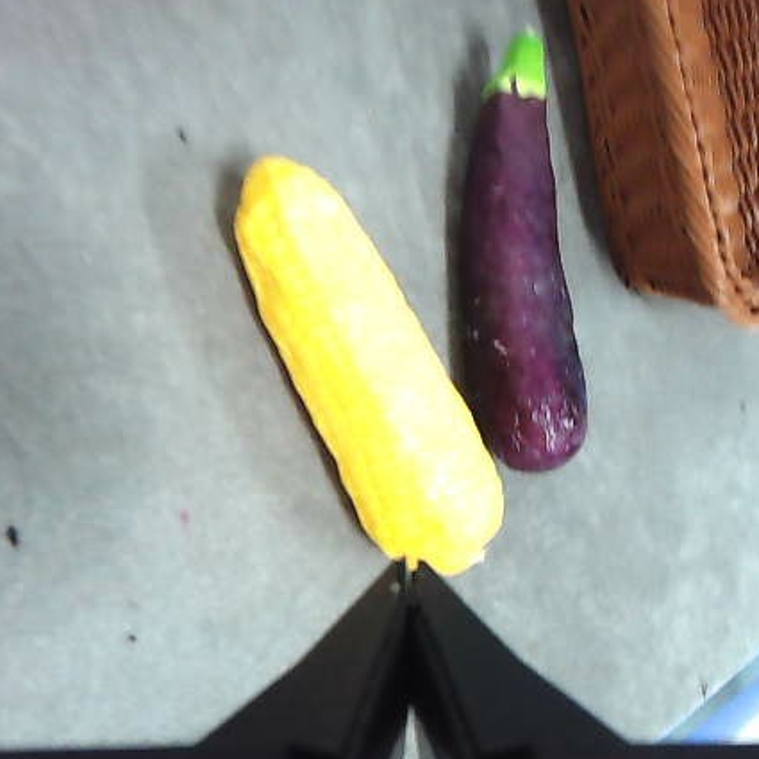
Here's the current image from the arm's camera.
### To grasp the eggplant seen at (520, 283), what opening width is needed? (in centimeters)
3.8

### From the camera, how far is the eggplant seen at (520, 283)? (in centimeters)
28.6

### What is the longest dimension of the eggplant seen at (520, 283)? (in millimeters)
149

